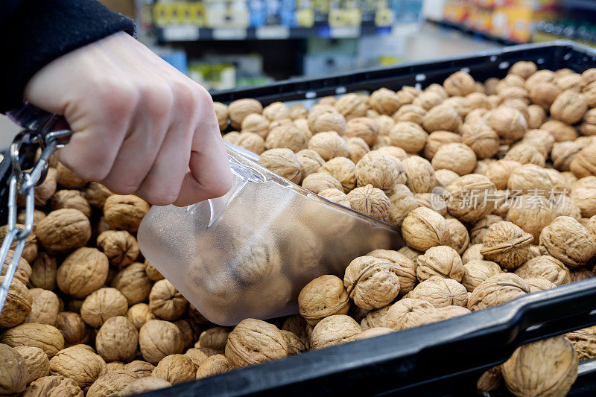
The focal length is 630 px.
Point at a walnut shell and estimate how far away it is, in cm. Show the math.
Position in the image: (255, 342)
Edge pixels: (226, 345), (284, 340)
Size in pixels = √((284 - 226)² + (345 - 340)²) = 58 px
Real size ≈ 3.8 cm
Depth = focal length × real size / size in pixels = 630 × 3.8 / 58 = 41.3 cm
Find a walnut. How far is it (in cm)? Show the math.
Position in the image: (498, 291)
Edge pixels: (468, 302), (525, 281)
Size in pixels = √((525 - 468)² + (302 - 281)²) = 61 px
Real size ≈ 3.9 cm
Depth = focal length × real size / size in pixels = 630 × 3.9 / 61 = 40.3 cm
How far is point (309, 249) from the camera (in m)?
0.451
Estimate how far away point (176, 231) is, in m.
0.453
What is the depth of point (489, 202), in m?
0.526
